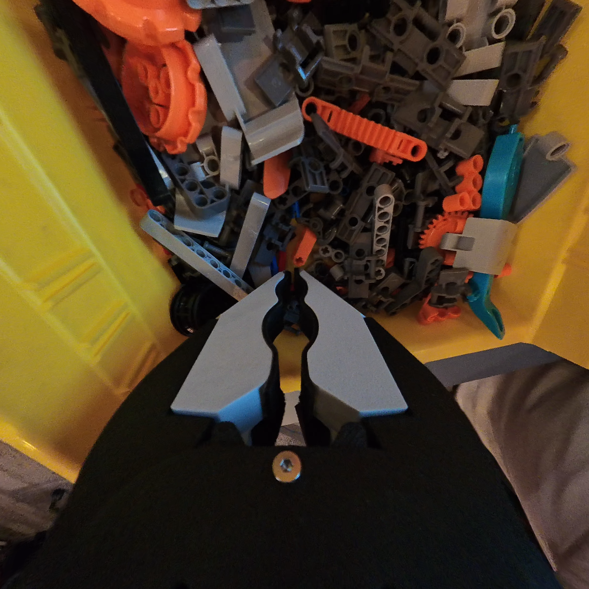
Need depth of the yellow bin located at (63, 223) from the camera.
8.2 cm.
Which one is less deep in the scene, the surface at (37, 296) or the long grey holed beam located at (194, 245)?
The surface at (37, 296).
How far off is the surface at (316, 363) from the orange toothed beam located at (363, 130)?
9.7 cm.
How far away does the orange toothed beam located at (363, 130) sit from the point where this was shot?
10.4 cm.
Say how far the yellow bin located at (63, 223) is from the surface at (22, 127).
2.8 cm.
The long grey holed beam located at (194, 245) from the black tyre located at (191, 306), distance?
3.0 cm.
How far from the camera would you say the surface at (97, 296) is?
9.0 cm.
